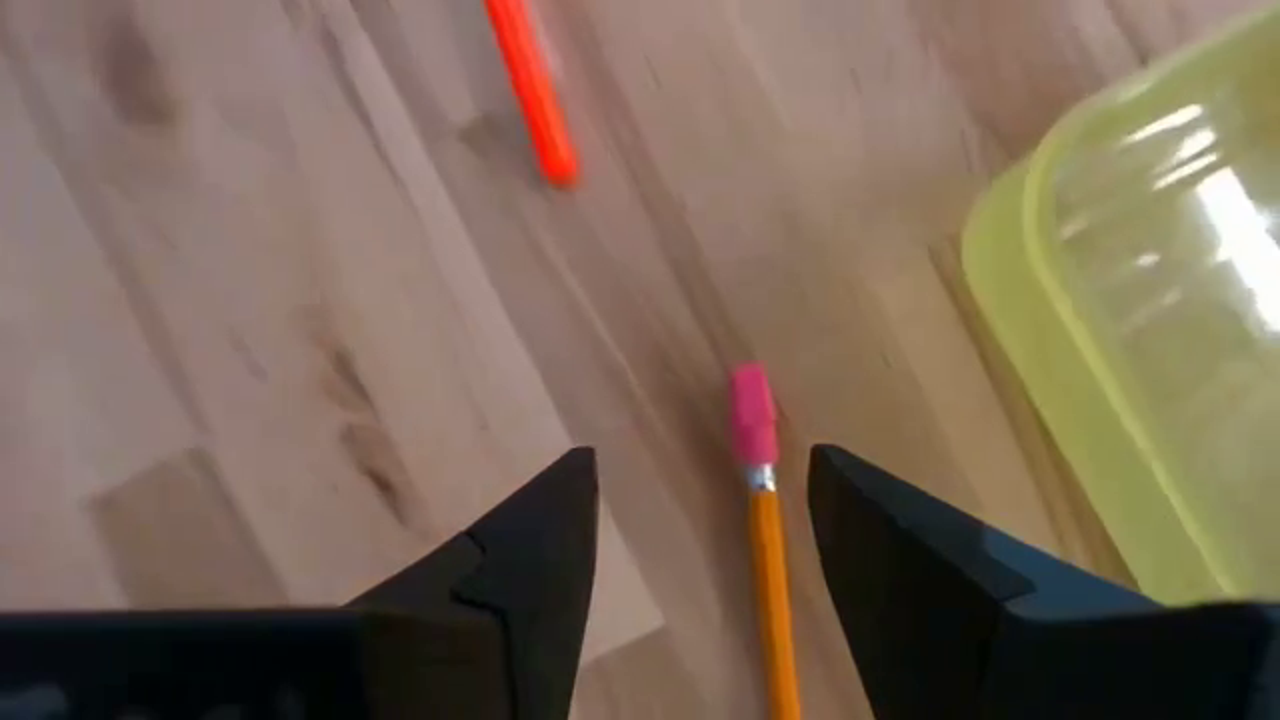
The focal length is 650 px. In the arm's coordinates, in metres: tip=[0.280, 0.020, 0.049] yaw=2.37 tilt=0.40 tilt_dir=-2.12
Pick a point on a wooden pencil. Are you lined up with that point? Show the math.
Wooden pencil: pixel (765, 541)
Going straight down, the gripper lands at: (717, 439)
Offset right in the picture ≈ 0.012 m
Offset up in the picture ≈ -0.026 m
Picture right, in the arm's axes = (cos(yaw), sin(yaw)) = (cos(2.37), sin(2.37)) = (-0.717, 0.697)
Picture up, in the arm's axes = (-sin(yaw), cos(yaw)) = (-0.697, -0.717)
Move = offset right * picture right + offset up * picture up = 0.012 * (-0.717, 0.697) + (-0.026) * (-0.697, -0.717) = (0.010, 0.027) m
New position = tip + move = (0.280, 0.020) + (0.010, 0.027) = (0.290, 0.047) m
Distance to move = sqrt(0.010^2 + 0.027^2) = 0.029 m
Lined up (within 0.02 m)? 0.029 >= 0.02, so no
